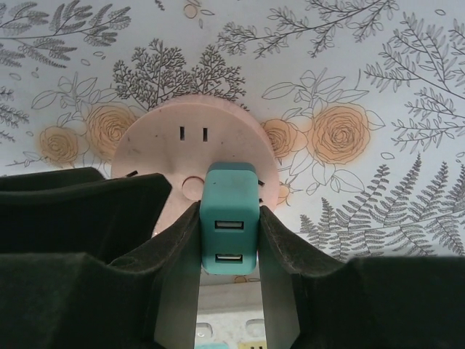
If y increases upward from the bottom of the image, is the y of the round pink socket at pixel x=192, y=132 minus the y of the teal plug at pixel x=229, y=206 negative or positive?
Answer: positive
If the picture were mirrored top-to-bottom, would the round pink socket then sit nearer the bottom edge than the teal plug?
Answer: yes
